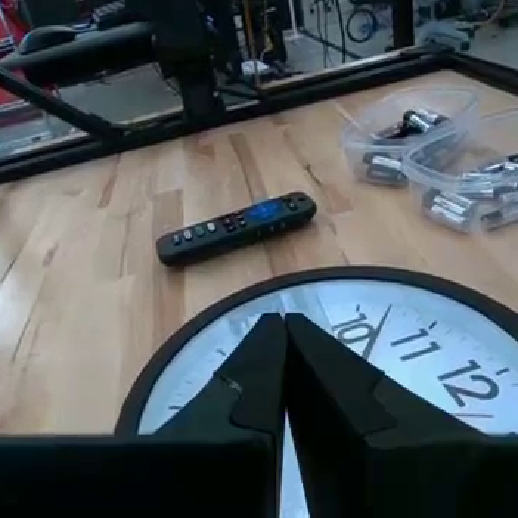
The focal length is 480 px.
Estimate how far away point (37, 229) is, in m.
0.54
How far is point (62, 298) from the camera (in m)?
0.41
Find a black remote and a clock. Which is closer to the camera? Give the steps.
Black remote: at (281, 214), depth: about 40.3 cm
Clock: at (444, 340), depth: about 22.3 cm
Compare the depths: 22.3 < 40.3
Closer: clock
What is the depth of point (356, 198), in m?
0.43
